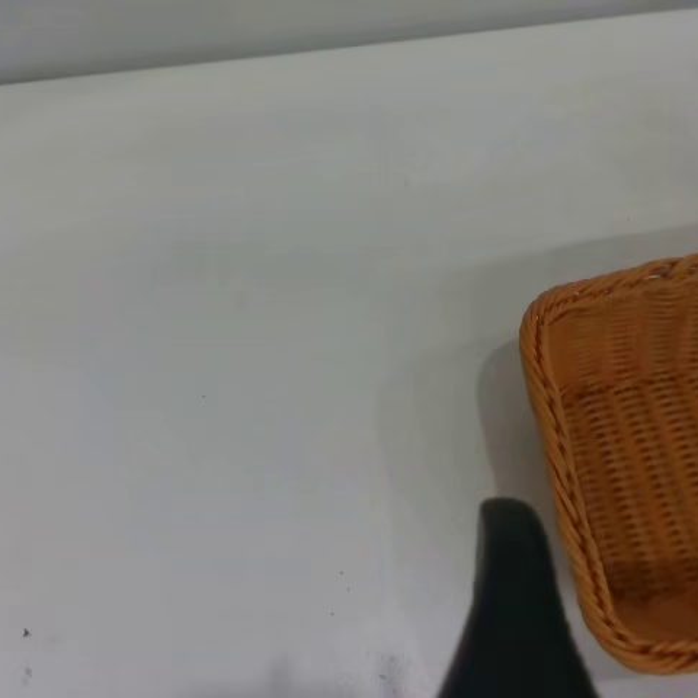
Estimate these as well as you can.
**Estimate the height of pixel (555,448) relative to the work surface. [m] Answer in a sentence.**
It's 0.093 m up.

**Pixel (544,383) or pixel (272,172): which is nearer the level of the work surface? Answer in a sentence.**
It's pixel (272,172).

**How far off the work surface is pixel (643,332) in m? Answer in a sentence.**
It's 0.045 m up.

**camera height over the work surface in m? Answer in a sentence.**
It's 0.511 m up.

